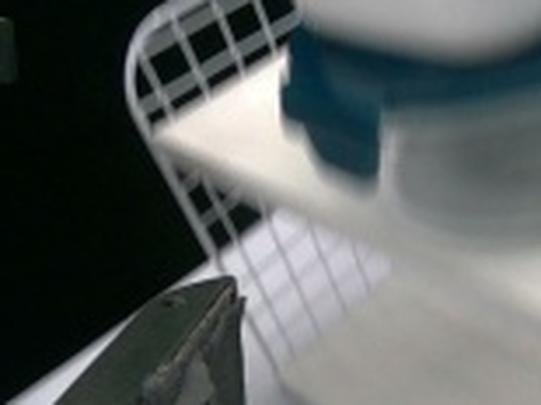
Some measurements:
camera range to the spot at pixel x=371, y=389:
46.8 cm
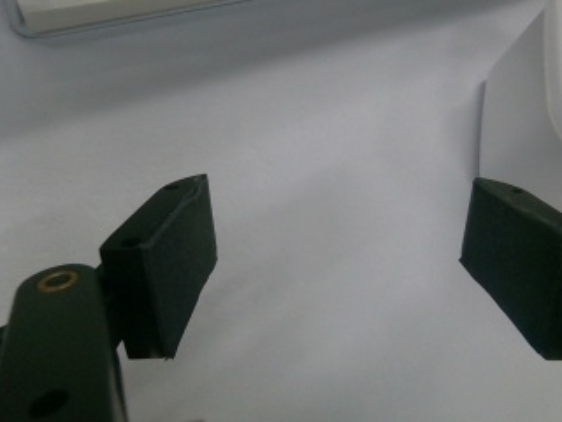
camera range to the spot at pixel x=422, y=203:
18.0 cm
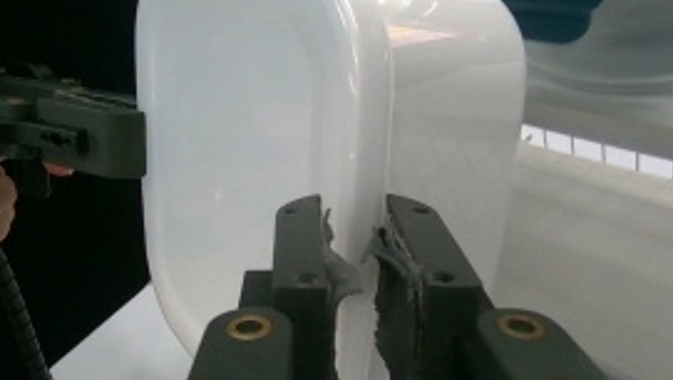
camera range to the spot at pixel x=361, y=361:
11.2 cm
